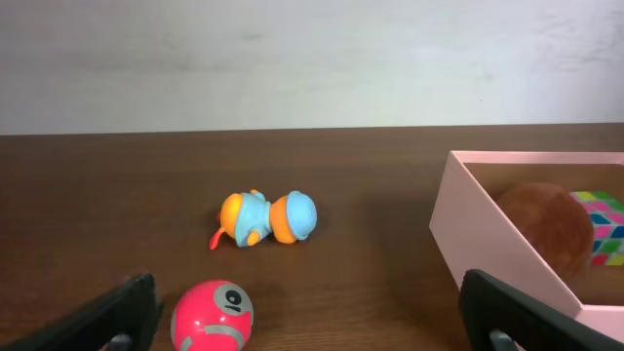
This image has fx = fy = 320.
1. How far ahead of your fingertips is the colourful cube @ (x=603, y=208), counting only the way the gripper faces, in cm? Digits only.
20.6
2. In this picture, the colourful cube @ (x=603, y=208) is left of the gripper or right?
right
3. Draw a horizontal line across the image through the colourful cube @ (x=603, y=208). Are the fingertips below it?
yes
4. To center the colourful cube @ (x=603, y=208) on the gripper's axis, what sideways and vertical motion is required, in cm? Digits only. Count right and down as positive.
30.0, 10.0
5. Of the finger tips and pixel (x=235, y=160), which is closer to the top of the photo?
pixel (x=235, y=160)
